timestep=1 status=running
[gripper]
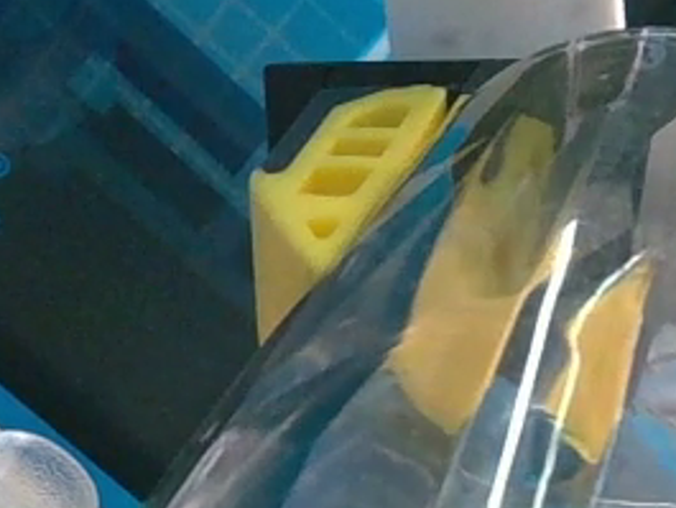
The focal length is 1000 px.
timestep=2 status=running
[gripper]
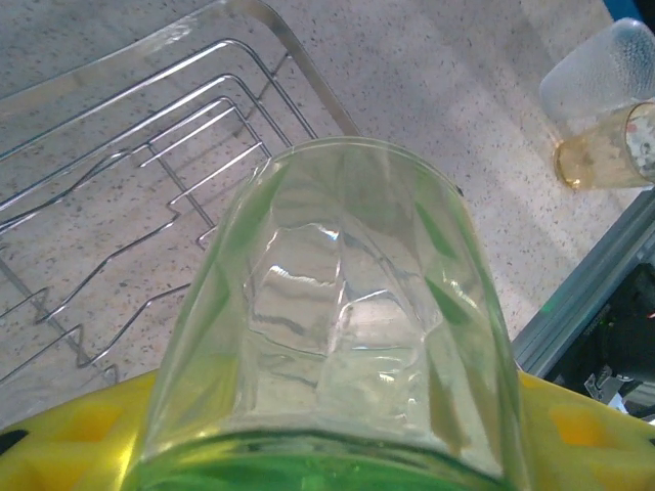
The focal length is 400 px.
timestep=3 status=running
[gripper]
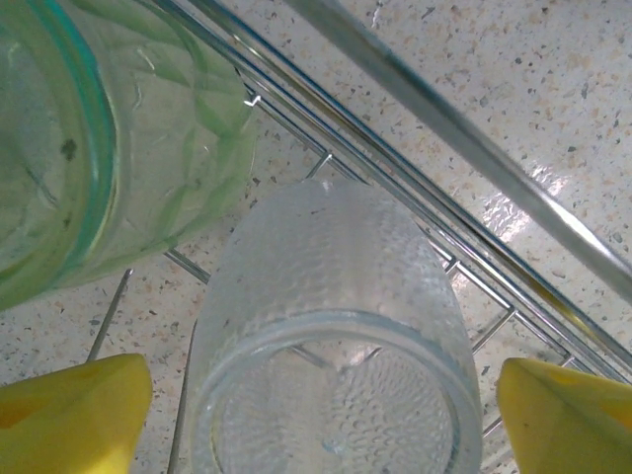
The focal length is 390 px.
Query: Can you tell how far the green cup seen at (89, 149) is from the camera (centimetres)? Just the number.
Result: 5.3
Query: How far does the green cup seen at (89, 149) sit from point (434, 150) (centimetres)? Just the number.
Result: 12.7
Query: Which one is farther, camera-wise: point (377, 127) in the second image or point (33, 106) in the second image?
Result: point (377, 127) in the second image
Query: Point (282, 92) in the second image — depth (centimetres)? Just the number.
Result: 31.6
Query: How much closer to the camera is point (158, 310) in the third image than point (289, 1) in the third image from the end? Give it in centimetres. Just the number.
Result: 54.8
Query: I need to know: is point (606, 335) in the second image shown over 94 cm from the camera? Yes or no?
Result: no
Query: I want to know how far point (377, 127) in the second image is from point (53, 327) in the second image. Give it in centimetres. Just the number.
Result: 28.4
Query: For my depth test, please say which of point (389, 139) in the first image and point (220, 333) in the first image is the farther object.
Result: point (220, 333) in the first image
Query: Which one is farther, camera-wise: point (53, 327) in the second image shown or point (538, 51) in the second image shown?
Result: point (538, 51) in the second image shown
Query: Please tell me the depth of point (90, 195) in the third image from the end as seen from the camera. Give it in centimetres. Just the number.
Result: 76.9
